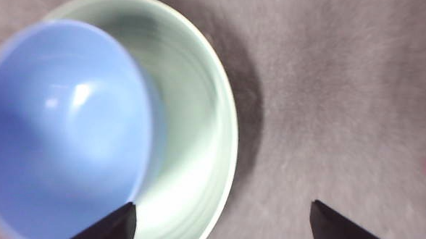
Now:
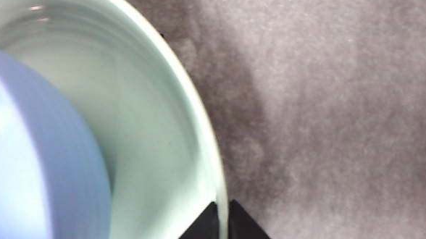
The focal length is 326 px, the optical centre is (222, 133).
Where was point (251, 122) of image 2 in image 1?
[248, 79]
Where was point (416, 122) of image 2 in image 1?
[340, 68]
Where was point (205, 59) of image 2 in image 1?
[218, 44]
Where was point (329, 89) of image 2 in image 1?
[292, 55]
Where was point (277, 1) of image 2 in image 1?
[259, 8]
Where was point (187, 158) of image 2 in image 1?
[210, 103]
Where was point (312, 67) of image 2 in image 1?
[282, 43]
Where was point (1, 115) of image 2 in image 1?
[80, 92]
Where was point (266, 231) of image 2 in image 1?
[260, 144]
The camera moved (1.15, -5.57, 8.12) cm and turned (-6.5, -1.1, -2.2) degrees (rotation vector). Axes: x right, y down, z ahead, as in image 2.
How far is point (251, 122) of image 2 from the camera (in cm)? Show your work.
In image 1: (248, 79)
Lens distortion: small
Without the rotation = (248, 79) rotated by (6.5, 1.1, 2.2) degrees = (258, 41)
Parallax in y = 41 - 122 = -81 px
Pixels from centre = 41 - 133 = -92 px
Depth = (focal length * move down - pixels from centre * move ahead) / parallax = (326 * (-5.57) - (-92) * 8.12) / (-81) = (-1815.82 - (-747.04)) / (-81) = -1068.78 / (-81) = 13.2 cm
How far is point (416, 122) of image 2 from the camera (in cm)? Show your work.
In image 1: (340, 68)
Lens distortion: small
Without the rotation = (340, 68) rotated by (6.5, 1.1, 2.2) degrees = (354, 33)
Parallax in y = 33 - 122 = -89 px
Pixels from centre = 33 - 133 = -100 px
Depth = (focal length * move down - pixels from centre * move ahead) / parallax = (326 * (-5.57) - (-100) * 8.12) / (-89) = (-1815.82 - (-812)) / (-89) = -1003.82 / (-89) = 11.3 cm
